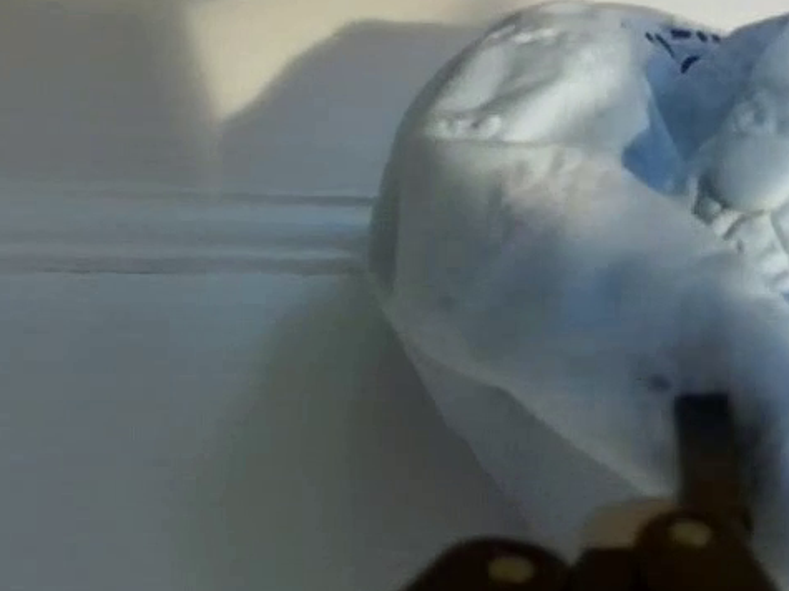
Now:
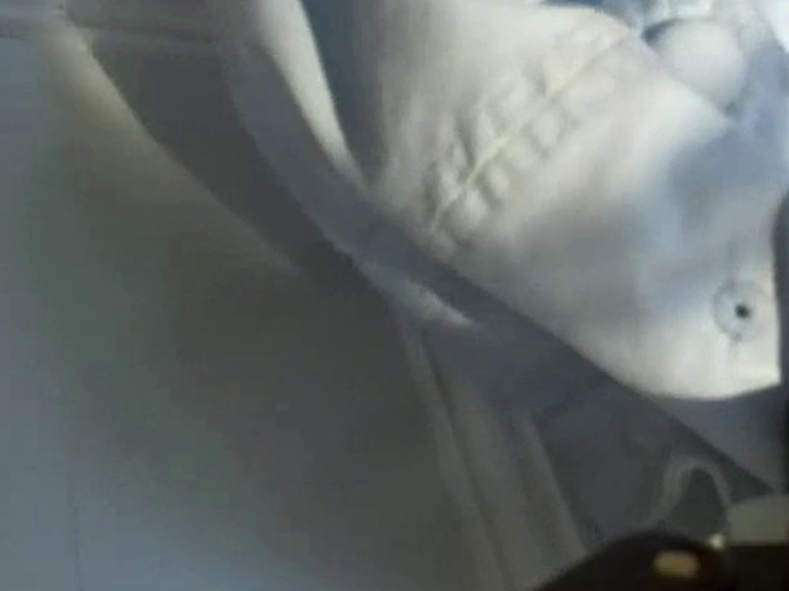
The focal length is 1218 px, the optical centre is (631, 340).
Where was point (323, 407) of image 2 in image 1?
out of view
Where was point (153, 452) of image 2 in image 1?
out of view
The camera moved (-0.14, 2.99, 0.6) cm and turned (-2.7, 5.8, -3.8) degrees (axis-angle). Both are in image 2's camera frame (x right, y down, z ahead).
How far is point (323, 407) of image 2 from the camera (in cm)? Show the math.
Same point in image 1: out of view, so can't triangulate
Depth ≈ 23.2 cm
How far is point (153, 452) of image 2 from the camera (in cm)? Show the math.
Same point in image 1: out of view, so can't triangulate
Depth ≈ 21.0 cm
